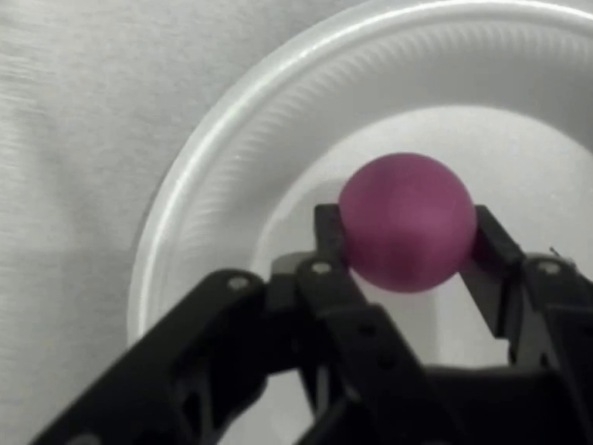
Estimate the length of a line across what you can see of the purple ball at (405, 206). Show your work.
Actual size: about 3.8 cm
Edge pixels: (396, 154), (422, 291)
Size in the image = sqrt((422 - 396)^2 + (291 - 154)^2) = 139 px
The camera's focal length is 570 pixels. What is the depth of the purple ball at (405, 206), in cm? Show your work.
Depth = focal length * actual size / size in the image = 570 * 3.8 / 139 = 15.6 cm
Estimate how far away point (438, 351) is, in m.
0.21
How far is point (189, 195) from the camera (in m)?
0.17
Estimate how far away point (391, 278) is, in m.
0.15
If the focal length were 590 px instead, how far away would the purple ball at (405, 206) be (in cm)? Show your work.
Depth = focal length * actual size / size in the image = 590 * 3.8 / 139 = 16.1 cm
